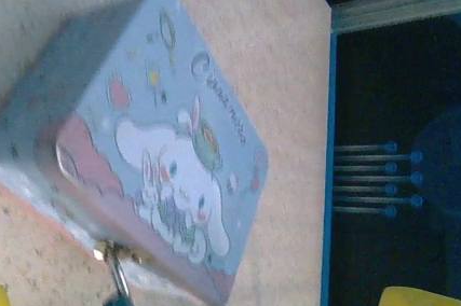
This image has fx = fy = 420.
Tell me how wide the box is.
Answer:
7.1 in
